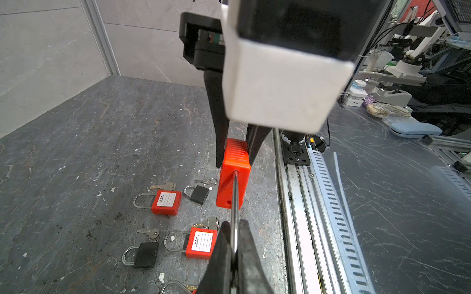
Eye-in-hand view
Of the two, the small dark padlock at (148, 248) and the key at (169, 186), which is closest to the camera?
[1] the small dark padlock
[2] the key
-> 1
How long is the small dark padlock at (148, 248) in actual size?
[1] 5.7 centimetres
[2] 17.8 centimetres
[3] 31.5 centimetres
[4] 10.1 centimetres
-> 1
